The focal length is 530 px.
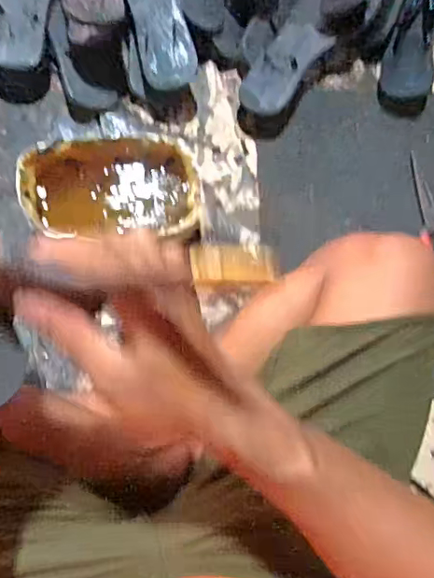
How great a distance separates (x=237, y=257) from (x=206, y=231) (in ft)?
0.175

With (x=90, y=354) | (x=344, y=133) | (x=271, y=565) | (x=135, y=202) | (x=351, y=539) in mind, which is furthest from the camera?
(x=344, y=133)

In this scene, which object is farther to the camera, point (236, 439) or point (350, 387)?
point (350, 387)

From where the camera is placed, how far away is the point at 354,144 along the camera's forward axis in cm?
70.8

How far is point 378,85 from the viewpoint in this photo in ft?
2.329

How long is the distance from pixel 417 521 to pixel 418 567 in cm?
2.5

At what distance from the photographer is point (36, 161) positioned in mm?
580

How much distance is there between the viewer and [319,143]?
2.333 ft

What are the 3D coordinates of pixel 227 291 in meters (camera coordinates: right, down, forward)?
(0.012, 0.004, 0.668)

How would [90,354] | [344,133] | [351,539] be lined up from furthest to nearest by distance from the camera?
[344,133]
[351,539]
[90,354]

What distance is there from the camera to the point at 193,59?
2.070ft

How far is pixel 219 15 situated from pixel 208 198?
0.228 m

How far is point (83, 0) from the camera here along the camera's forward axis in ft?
1.876

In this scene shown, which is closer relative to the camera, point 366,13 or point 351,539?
point 351,539

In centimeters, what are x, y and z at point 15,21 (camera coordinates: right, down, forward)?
(-23.9, -31.7, 62.2)

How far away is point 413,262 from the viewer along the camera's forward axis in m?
0.453

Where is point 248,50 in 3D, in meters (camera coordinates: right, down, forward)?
(0.040, -0.308, 0.688)

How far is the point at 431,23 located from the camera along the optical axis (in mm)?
684

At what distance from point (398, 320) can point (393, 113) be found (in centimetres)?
38.9

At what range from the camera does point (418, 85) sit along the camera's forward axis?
0.703 meters

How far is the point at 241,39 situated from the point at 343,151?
0.195 m

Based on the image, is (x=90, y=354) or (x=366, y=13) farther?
(x=366, y=13)

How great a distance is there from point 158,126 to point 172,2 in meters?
0.143
